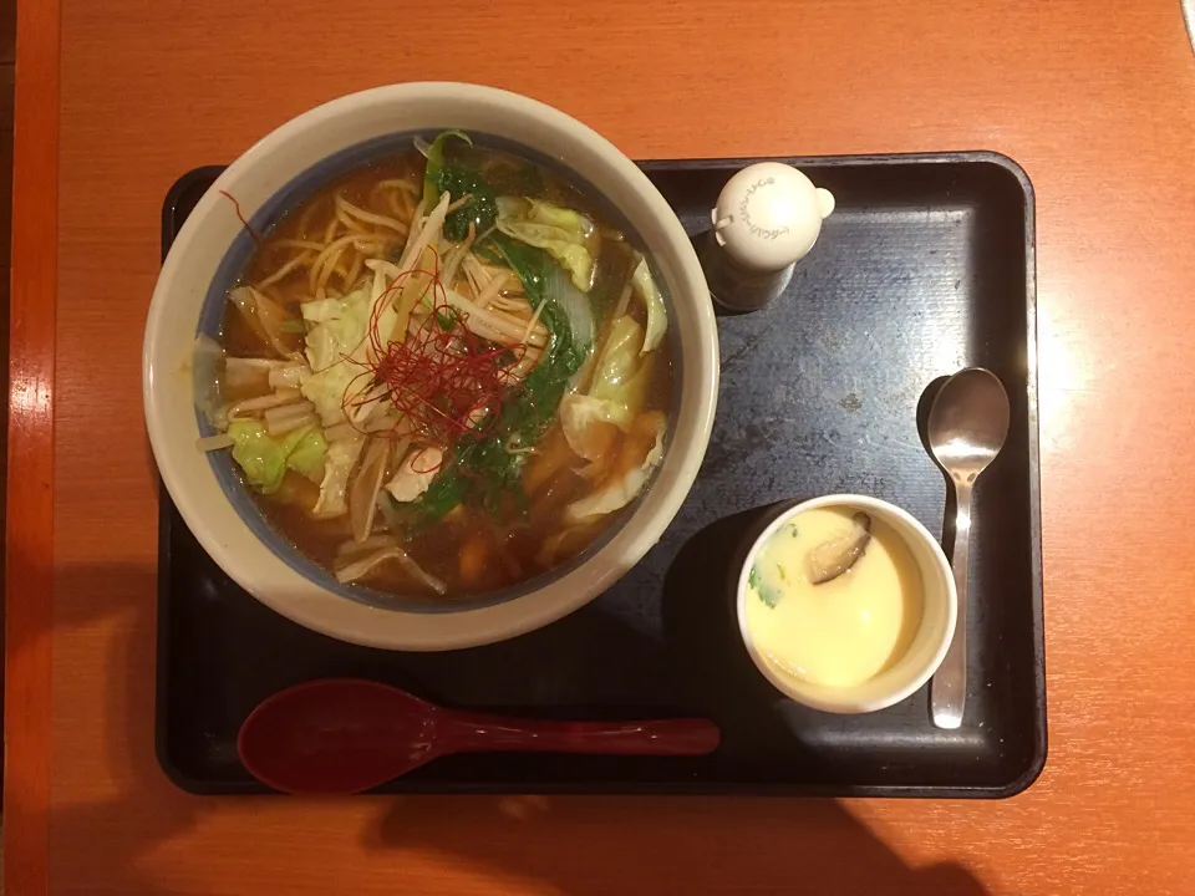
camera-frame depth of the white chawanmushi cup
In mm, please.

405 mm

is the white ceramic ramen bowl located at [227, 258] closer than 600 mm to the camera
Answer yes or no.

Yes

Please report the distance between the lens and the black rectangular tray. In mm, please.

435 mm

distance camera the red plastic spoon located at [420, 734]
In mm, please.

419 mm

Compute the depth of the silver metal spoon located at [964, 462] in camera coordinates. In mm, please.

426 mm

